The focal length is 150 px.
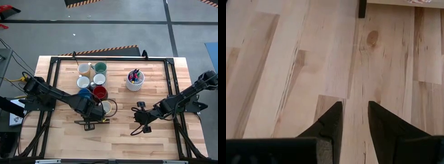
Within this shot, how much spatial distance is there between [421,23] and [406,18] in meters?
0.026

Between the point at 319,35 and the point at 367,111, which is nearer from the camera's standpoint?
the point at 367,111

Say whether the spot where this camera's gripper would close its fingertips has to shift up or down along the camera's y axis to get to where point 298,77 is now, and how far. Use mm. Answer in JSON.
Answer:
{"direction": "up", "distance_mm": 26}

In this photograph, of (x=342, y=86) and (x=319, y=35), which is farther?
(x=319, y=35)

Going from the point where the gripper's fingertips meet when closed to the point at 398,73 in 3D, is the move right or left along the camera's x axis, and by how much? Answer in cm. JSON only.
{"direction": "right", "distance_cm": 7.9}

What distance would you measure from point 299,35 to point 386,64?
0.465 ft

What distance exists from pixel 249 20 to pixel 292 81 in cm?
12.9

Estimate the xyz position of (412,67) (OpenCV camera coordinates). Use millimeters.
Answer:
(117, -22, 217)

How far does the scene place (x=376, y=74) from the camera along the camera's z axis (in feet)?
0.707

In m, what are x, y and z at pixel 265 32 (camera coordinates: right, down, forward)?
(-0.110, -0.077, 0.238)

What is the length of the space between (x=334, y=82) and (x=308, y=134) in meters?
0.155

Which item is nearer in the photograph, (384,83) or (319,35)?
(384,83)

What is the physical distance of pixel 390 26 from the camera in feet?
0.775

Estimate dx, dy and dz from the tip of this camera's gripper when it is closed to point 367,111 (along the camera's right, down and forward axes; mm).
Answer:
(28, 22, 94)

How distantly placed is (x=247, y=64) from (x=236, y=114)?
0.073 meters

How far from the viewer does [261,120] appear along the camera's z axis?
20.4cm

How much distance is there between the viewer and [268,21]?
9.60 inches

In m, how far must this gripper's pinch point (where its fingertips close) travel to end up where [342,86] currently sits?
0.105

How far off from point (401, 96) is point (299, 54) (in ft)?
0.535

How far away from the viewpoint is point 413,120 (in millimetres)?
197

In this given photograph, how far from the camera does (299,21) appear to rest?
242 mm

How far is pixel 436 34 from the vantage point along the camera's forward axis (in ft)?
0.756

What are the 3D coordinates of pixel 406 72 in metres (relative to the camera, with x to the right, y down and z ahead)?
(0.107, -0.015, 0.215)

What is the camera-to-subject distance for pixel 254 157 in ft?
0.121

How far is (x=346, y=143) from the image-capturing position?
0.632 feet
